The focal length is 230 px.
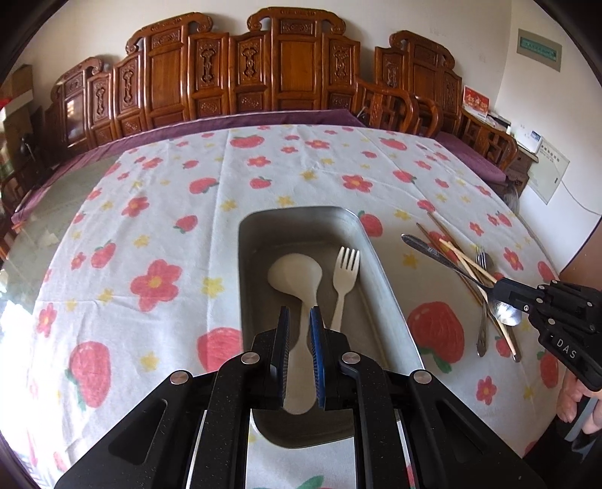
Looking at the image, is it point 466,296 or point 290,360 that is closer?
point 290,360

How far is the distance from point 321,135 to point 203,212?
36.9 cm

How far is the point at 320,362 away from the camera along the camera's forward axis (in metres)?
0.08

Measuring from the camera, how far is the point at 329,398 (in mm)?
66

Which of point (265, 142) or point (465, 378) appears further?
point (265, 142)

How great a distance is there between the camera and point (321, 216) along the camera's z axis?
24.7cm

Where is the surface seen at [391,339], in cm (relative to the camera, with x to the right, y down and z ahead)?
(7.8, 7.2, 18.0)

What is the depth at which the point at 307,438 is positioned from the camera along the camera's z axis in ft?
0.47

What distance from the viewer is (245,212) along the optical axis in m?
0.31

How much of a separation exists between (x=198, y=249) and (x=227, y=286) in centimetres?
6.9

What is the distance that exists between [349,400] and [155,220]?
343 mm

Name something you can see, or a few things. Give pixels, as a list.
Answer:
- green plaque [539, 49]

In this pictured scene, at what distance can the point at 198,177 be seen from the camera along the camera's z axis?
371 millimetres

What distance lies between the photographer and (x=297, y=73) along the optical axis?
931 mm

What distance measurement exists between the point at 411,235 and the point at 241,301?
24.8cm

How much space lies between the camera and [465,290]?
24.6 cm

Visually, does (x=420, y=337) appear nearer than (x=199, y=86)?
Yes

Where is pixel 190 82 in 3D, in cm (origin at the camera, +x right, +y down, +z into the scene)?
(-56.9, -90.1, 84.6)
